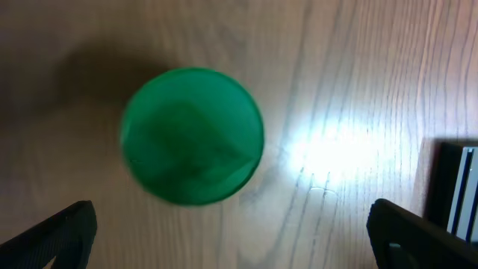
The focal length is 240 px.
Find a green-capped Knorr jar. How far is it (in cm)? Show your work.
Pixel: (193, 128)
Edges: (120, 136), (264, 136)
Apparent size = 264 - 120 = 144 px
Physical size: about 6.4 cm
Distance from the camera = focal length * physical size / apparent size = 240 * 6.4 / 144 = 10.7 cm
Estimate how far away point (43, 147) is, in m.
0.173
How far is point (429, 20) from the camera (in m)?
0.217
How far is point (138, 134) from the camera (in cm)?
10.4
